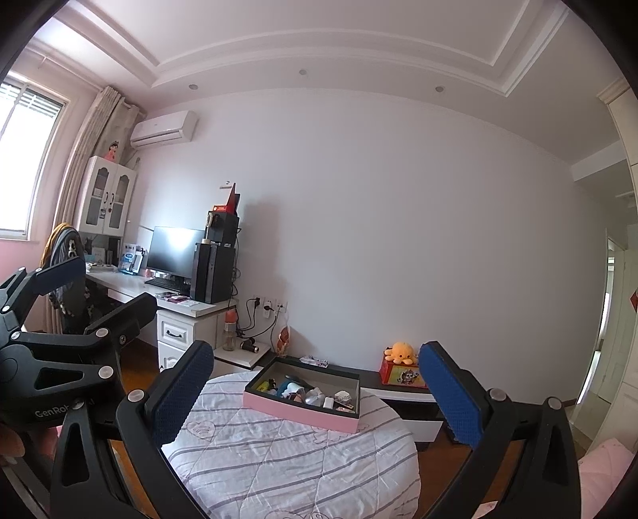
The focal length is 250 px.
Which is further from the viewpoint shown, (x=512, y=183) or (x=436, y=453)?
(x=512, y=183)

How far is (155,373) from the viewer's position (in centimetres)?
153.4

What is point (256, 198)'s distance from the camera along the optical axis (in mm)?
1727

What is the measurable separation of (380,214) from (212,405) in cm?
150.2

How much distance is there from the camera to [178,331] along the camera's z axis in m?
1.21

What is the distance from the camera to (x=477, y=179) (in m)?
1.51

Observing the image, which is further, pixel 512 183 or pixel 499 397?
pixel 512 183

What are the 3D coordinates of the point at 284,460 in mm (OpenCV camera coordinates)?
(-55, 350, 362)

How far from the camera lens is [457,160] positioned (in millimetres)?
1535

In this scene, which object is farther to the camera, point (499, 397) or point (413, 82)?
point (413, 82)

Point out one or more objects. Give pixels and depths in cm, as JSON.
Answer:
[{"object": "orange plush", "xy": [400, 351], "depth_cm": 140.1}]

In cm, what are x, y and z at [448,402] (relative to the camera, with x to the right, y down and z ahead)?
(5.8, 5.5, 8.4)

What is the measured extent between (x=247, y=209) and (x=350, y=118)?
1080 mm

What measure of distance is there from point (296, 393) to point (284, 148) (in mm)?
1714

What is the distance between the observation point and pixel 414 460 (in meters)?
0.38

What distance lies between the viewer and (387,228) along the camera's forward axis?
5.268ft

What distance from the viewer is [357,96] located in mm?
1636

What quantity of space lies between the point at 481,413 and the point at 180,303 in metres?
1.49
